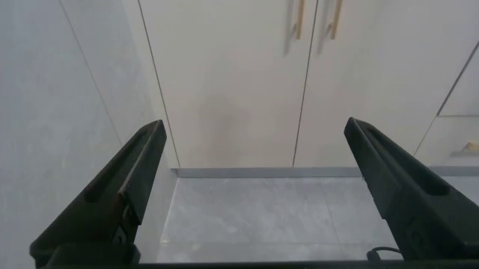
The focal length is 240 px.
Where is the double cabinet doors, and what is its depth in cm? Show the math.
Position in the image: (300, 82)
Opposite edges: (159, 84), (452, 84)
Size in pixels = 452 - 159 = 293 px
True size ≈ 79.6 cm
Depth = focal length × true size / size in pixels = 240 × 79.6 / 293 = 65.2 cm
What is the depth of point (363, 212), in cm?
82.8
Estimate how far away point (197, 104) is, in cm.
69.2
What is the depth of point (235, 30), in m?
0.57
